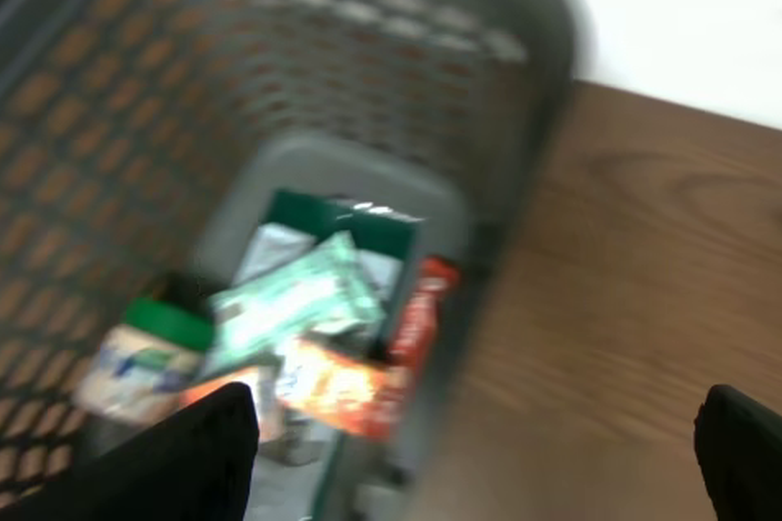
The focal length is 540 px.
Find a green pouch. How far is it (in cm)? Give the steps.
Position in the image: (296, 303)
Edge pixels: (212, 345), (367, 276)
Apparent size = √((367 - 212)² + (345 - 276)²) = 170 px
Actual size ≈ 13.7 cm
Depth = focal length × actual size / apparent size = 540 × 13.7 / 170 = 43.5 cm
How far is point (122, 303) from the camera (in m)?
0.431
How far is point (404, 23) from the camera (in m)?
0.341
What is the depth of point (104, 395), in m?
0.378
